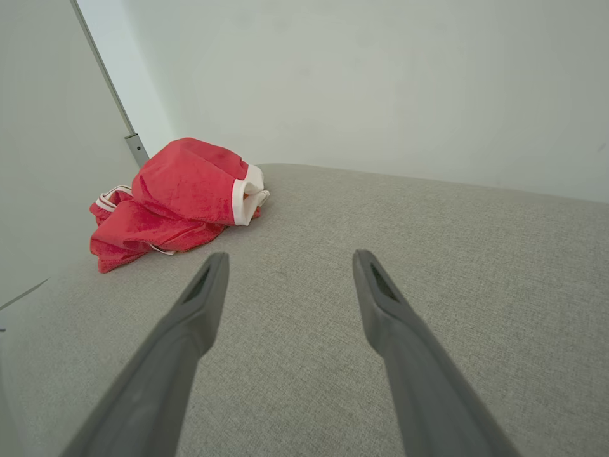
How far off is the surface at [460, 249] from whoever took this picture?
26.2 cm
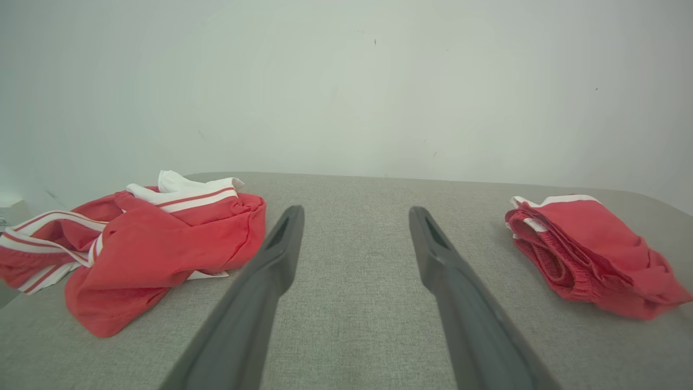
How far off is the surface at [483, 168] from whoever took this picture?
69.7 cm
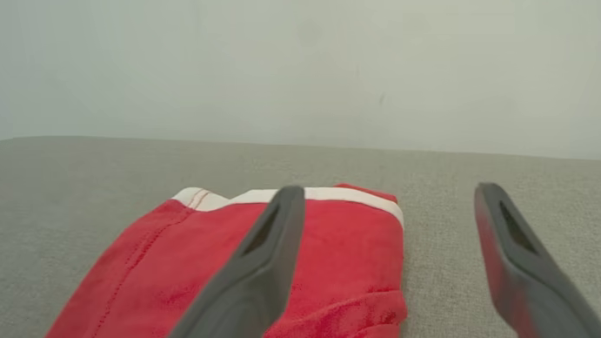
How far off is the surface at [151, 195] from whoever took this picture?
41.9 cm
